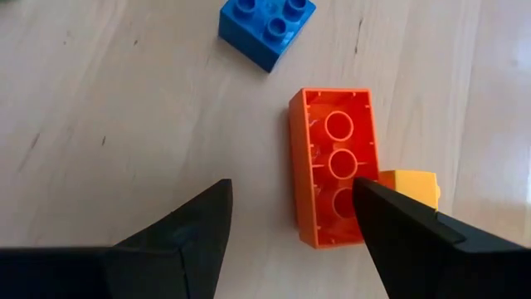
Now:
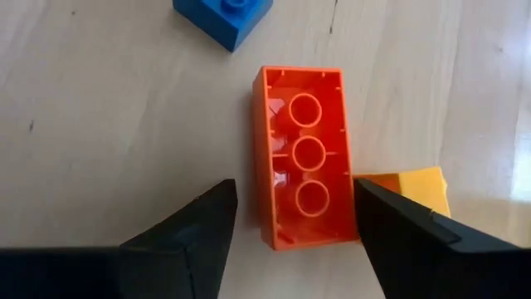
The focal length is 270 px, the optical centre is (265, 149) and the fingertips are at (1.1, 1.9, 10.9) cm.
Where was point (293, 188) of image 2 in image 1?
[330, 194]
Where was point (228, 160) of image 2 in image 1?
[268, 170]
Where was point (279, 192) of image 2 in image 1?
[317, 198]
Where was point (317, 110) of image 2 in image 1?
[349, 126]
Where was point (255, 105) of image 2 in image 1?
[293, 121]
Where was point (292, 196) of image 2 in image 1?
[329, 201]
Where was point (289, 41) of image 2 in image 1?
[319, 61]
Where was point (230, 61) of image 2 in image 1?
[267, 81]
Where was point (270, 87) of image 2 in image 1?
[309, 106]
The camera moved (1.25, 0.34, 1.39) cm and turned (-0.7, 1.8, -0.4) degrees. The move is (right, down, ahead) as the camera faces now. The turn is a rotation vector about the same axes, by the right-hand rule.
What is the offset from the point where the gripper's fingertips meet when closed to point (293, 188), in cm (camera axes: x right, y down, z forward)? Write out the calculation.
In image 1: (330, 194)
Lens distortion: small
Corrected for the turn = (330, 194) rotated by (0.7, -1.8, 0.4) degrees = (321, 191)
Disparity in x = 321 - 293 = 28 px
Pixels from centre = 321 - 265 = 56 px
Depth = (focal length * move right - pixels from centre * move ahead) / disparity = (270 * 1.25 - 56 * 1.39) / 28 = (337.5 - 77.84) / 28 = 259.66 / 28 = 9.3 cm
Right of the camera = (x - centre x) * depth / focal length = (293 - 265) * 9.3 / 270 = 1.0 cm
Down from the camera = (y - centre y) * depth / focal length = (188 - 149) * 9.3 / 270 = 1.3 cm
From the fingertips = (right, down, depth) - fingertips = (1.0, 1.3, 9.3) - (1.1, 1.9, 10.9) = (-0.1, -0.6, -1.6) cm
Between the fingers? maybe
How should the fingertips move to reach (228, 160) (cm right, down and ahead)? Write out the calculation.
In image 1: (268, 170)
Lens distortion: small
Corrected for the turn = (268, 170) rotated by (0.7, -1.8, 0.4) degrees = (259, 167)
Disparity in x = 259 - 228 = 31 px
Pixels from centre = 259 - 265 = -6 px
Depth = (focal length * move right - pixels from centre * move ahead) / disparity = (270 * 1.25 - (-6) * 1.39) / 31 = (337.5 - (-8.34)) / 31 = 345.84 / 31 = 11.2 cm
Right of the camera = (x - centre x) * depth / focal length = (228 - 265) * 11.2 / 270 = -1.5 cm
Down from the camera = (y - centre y) * depth / focal length = (160 - 149) * 11.2 / 270 = 0.5 cm
From the fingertips = (right, down, depth) - fingertips = (-1.5, 0.5, 11.2) - (1.1, 1.9, 10.9) = (-2.6, -1.4, 0.3) cm
Between the fingers? maybe
